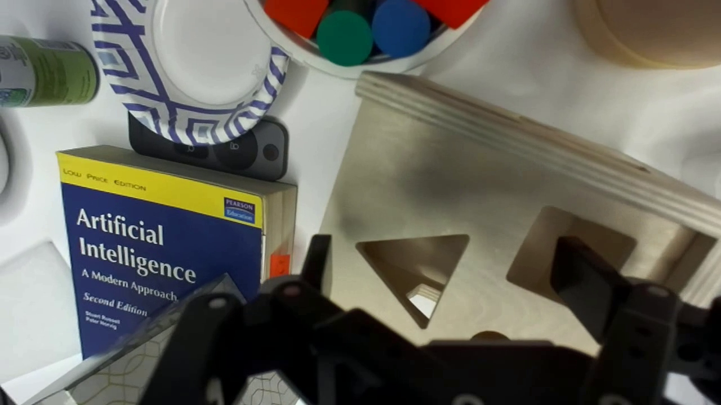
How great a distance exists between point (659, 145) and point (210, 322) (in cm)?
28.0

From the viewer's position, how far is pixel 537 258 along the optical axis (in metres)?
0.162

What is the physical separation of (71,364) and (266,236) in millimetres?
340

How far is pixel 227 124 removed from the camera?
287mm

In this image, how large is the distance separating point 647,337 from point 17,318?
58.6 centimetres

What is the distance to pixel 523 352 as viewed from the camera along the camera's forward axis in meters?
0.093

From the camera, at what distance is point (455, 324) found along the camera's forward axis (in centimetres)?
17.9

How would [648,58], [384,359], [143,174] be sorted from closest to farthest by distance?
[384,359] < [648,58] < [143,174]

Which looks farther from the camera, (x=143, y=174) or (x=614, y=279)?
(x=143, y=174)

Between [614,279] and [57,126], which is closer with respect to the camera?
[614,279]

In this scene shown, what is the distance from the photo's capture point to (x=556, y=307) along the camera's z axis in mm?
165

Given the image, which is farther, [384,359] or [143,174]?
[143,174]

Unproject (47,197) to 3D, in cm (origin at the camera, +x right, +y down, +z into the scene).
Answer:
(-30.4, -0.7, 39.8)

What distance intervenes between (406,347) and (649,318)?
0.058 meters

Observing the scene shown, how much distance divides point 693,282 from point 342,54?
183 millimetres

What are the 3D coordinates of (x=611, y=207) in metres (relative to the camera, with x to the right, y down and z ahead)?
(0.087, 0.001, 0.146)

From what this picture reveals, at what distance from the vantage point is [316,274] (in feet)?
0.417

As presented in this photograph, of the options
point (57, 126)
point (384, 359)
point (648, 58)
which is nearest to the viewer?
point (384, 359)

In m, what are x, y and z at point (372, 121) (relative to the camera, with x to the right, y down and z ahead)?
(0.003, -0.032, 0.162)

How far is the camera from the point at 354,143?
0.168 m

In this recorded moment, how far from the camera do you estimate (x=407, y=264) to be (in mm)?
183

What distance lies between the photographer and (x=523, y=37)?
10.17 inches

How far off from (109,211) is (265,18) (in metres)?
0.204
